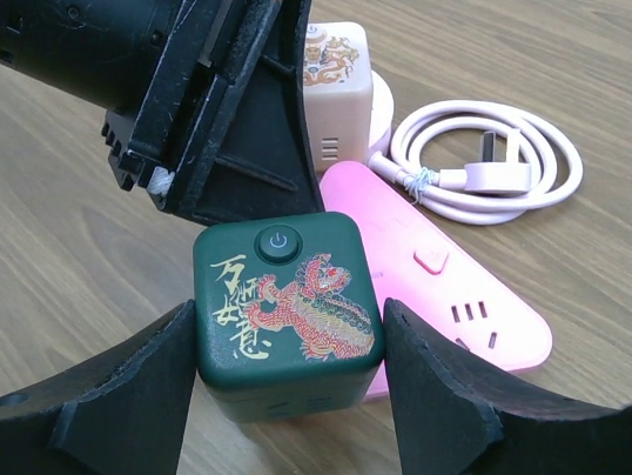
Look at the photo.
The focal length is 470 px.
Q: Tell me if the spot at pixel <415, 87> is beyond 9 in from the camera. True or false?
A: true
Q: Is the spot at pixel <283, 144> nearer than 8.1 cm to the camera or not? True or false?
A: false
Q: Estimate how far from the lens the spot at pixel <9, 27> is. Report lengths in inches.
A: 5.2 in
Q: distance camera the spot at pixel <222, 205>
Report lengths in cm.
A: 17.7 cm
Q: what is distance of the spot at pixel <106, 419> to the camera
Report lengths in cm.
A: 8.0 cm
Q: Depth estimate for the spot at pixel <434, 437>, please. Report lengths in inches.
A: 3.5 in
